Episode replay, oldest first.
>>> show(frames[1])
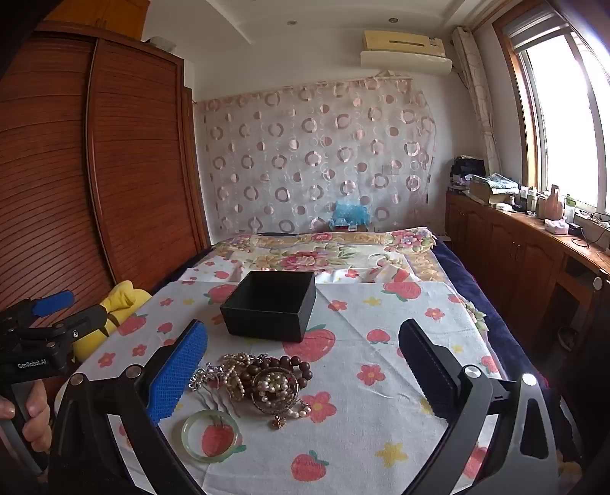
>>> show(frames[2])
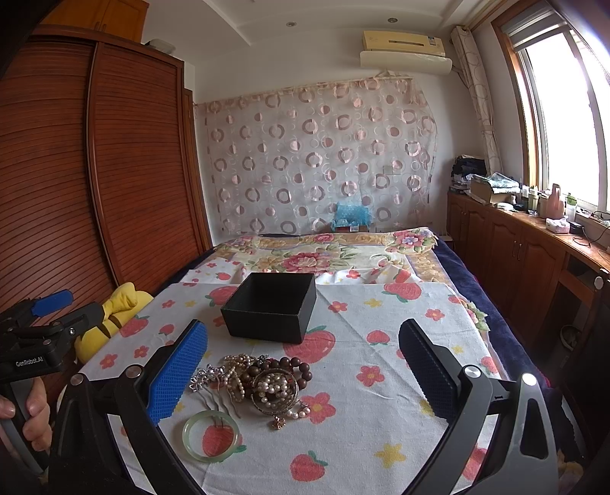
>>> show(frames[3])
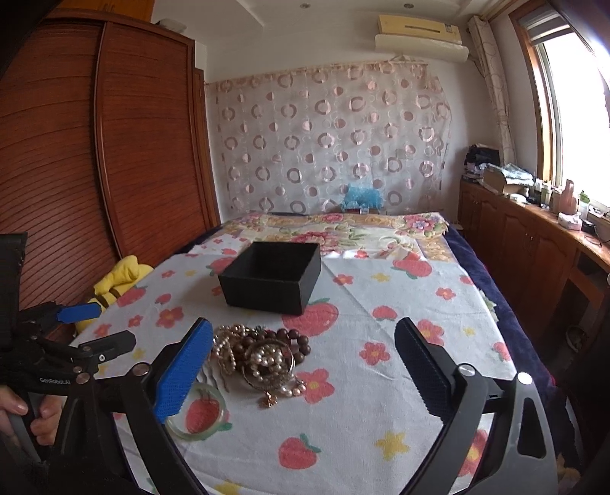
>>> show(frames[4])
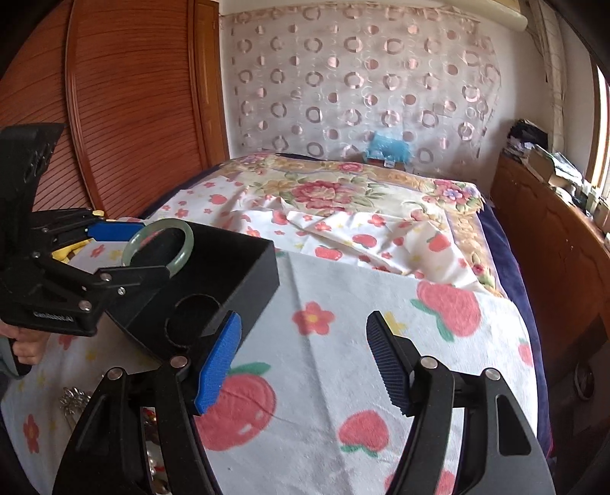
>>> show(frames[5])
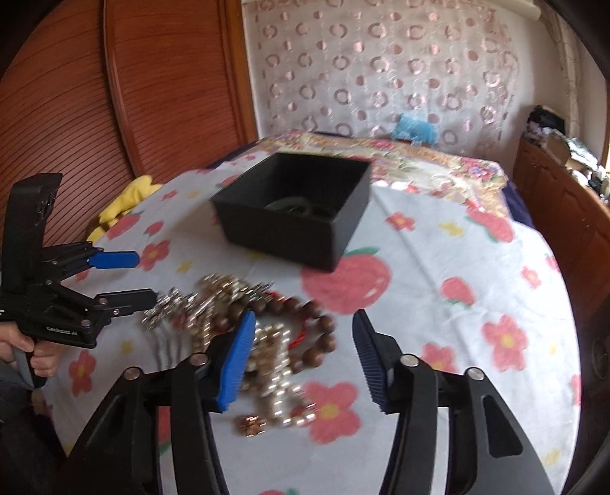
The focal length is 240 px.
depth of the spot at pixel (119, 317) 0.18 metres.
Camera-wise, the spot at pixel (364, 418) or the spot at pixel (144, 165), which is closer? The spot at pixel (364, 418).
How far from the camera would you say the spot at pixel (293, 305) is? 0.16 metres.
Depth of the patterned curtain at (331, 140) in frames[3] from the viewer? 1.94 metres.
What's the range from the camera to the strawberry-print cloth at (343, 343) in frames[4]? 0.18 metres.
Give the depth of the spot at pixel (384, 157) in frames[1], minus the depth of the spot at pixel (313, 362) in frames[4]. 1.76 metres.
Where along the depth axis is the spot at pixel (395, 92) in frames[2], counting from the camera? 1.65 metres.
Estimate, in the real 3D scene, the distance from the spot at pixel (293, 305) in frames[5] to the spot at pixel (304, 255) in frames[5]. 0.05 metres.
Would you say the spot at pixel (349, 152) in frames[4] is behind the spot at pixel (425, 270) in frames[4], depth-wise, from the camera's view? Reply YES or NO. YES.
